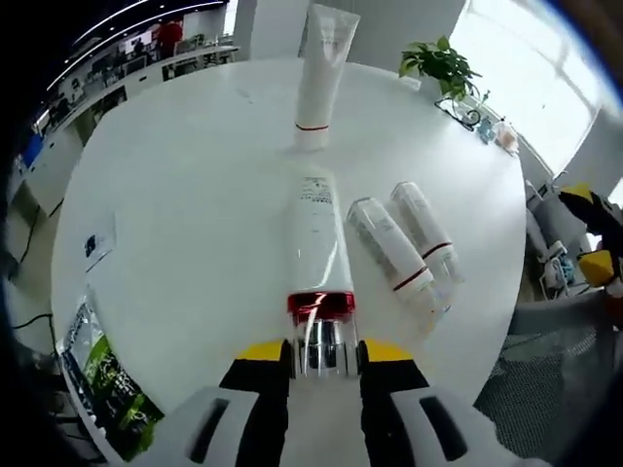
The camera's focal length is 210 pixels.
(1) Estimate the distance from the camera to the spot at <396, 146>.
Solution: 12 in
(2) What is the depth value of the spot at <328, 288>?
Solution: 4 in
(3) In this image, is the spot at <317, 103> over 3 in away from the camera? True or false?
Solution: true
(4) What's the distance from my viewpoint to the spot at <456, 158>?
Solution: 14 in
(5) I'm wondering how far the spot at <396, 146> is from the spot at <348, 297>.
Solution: 12 in
